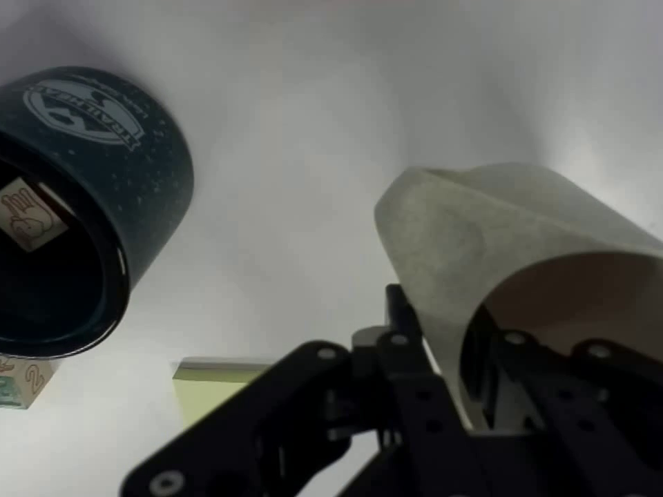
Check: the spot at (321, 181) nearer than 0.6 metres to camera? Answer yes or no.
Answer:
Yes.
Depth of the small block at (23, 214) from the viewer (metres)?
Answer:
~0.234 metres.
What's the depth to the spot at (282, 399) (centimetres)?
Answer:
~10.3 centimetres.
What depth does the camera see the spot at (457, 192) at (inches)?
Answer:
~6.3 inches.
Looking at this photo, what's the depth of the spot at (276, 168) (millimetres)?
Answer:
~261 millimetres.
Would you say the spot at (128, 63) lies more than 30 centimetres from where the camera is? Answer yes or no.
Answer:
No.
